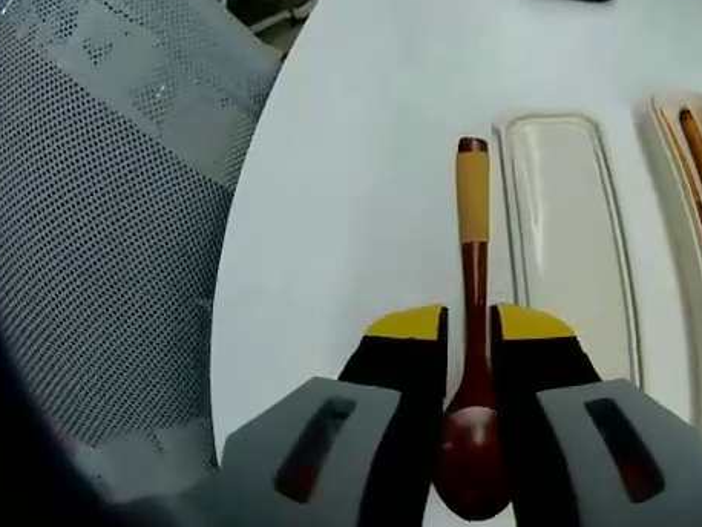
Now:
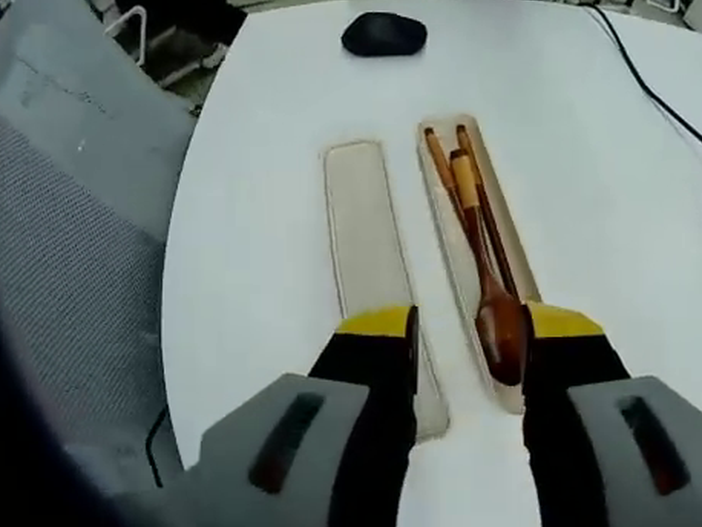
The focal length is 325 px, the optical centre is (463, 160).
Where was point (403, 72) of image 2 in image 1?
[592, 24]
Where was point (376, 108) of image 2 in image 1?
[573, 65]
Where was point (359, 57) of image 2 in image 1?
out of view
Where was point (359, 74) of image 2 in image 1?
[531, 19]
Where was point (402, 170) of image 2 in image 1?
[626, 165]
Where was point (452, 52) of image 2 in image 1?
[648, 9]
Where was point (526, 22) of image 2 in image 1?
out of view
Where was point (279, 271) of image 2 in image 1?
hidden
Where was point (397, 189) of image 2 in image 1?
[623, 195]
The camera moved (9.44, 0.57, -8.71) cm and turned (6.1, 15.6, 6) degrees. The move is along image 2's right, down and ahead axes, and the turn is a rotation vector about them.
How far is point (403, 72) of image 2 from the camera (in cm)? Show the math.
Match in image 1: (592, 24)
Lens distortion: too large to triangulate
Depth: about 33.7 cm
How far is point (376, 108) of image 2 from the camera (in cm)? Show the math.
Match in image 1: (573, 65)
Lens distortion: too large to triangulate
Depth: about 30.3 cm
